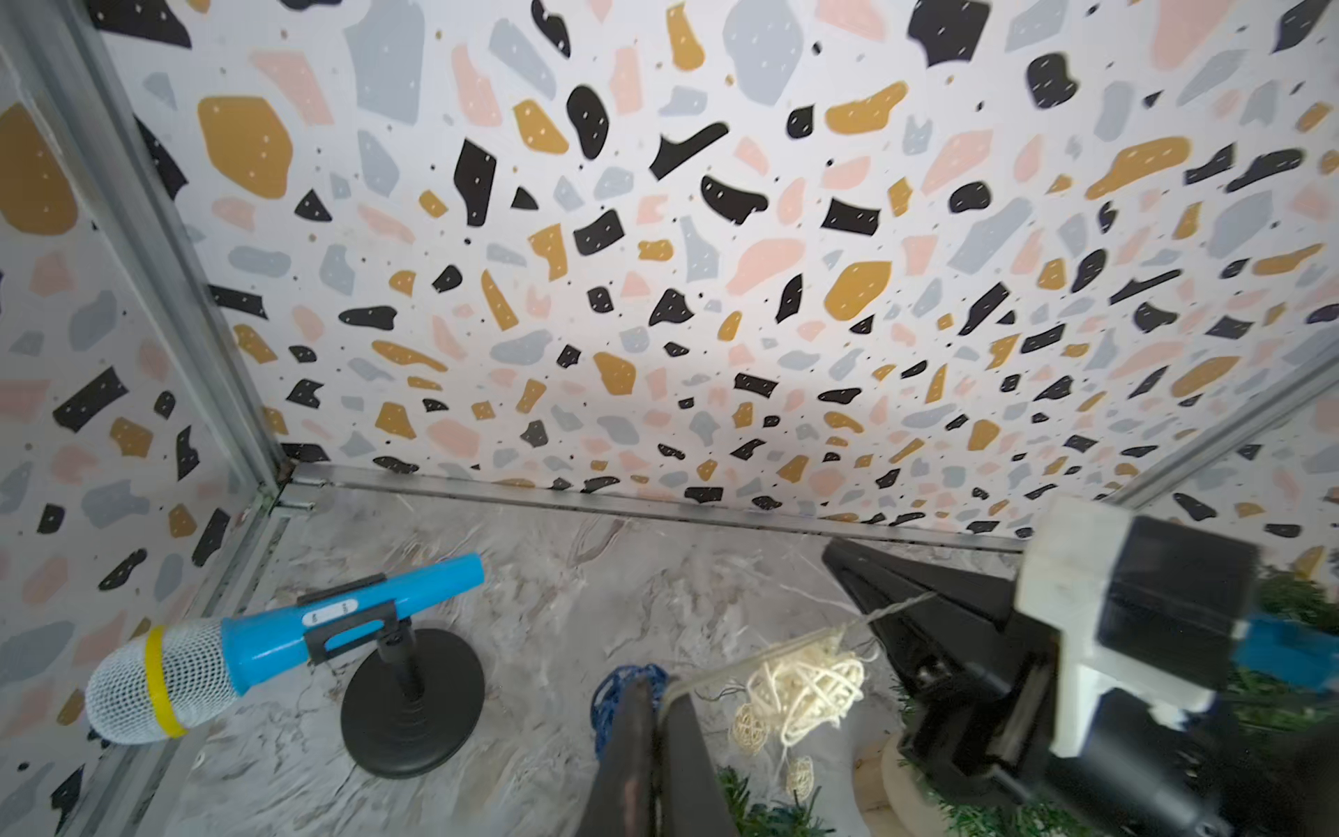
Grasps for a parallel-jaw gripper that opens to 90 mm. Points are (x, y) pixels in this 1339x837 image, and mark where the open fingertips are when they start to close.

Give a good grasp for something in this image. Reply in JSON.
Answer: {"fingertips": [[771, 787], [826, 781]]}

